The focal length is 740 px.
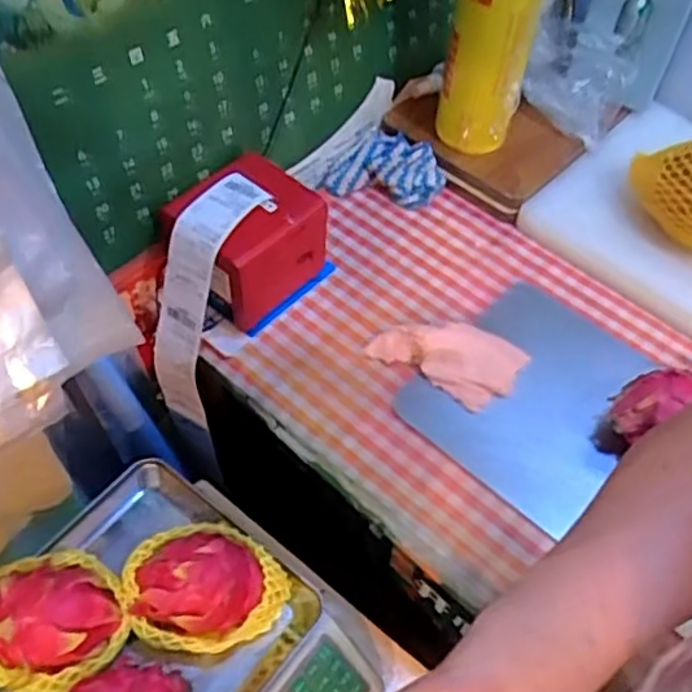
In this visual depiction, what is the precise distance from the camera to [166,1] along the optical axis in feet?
2.141

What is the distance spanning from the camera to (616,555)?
0.389m

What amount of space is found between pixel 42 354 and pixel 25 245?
0.072 metres

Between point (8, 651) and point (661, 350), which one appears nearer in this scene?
point (8, 651)

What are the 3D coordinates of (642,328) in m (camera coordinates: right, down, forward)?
(0.325, -0.019, 0.812)

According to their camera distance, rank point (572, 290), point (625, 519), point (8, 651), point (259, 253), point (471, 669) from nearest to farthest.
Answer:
point (471, 669)
point (625, 519)
point (8, 651)
point (259, 253)
point (572, 290)

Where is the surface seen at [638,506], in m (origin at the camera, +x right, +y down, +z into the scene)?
(0.159, 0.087, 0.403)

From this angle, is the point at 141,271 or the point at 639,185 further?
the point at 639,185

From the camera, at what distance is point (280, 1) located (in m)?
0.753

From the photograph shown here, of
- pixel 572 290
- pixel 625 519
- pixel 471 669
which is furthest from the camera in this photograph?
pixel 572 290

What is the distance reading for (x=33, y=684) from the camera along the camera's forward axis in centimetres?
58.3

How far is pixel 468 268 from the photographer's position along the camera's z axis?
0.867m

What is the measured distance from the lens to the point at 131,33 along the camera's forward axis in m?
0.638

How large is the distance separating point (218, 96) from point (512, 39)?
1.059ft

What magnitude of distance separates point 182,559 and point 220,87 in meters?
0.455

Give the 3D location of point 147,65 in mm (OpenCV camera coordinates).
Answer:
(-180, -254, 669)

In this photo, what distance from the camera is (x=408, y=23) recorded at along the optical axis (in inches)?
36.00

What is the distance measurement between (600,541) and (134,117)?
544mm

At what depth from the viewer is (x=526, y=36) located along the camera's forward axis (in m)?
0.805

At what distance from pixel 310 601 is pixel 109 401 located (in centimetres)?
35.5

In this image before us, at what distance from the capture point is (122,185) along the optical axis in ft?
2.343

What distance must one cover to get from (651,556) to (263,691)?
396 millimetres

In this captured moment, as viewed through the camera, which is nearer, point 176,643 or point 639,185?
point 176,643
